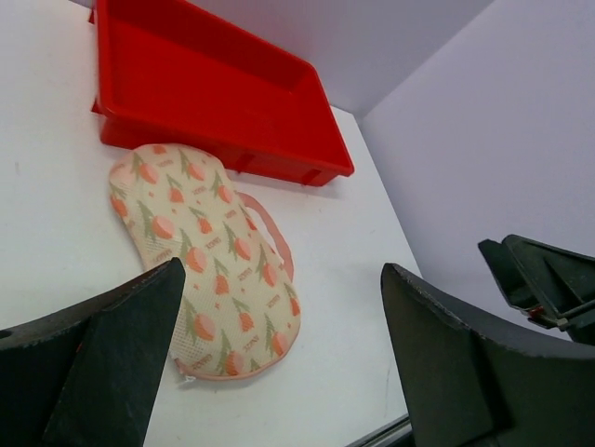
The laundry bag @ (200, 256) left of the gripper?
(1) No
(2) Yes
(2)
What's the forward offset of the laundry bag @ (200, 256) from the fingertips along the tool axis?
(1) 0.089 m
(2) 0.141 m
(2)
